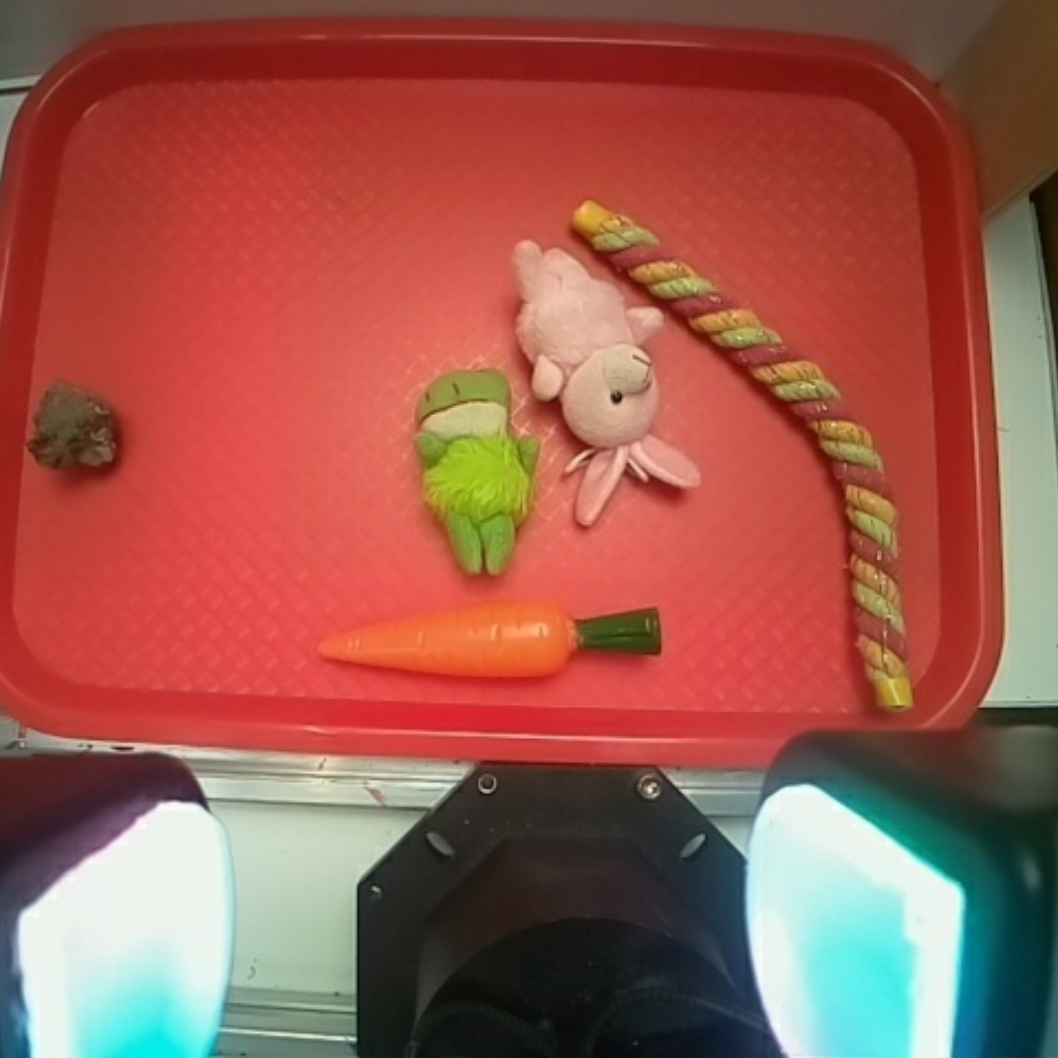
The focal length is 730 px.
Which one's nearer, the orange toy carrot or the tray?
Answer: the orange toy carrot
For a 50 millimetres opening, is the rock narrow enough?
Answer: yes
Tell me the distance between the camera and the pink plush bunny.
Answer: 269 millimetres
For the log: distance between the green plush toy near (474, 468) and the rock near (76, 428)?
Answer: 160 millimetres
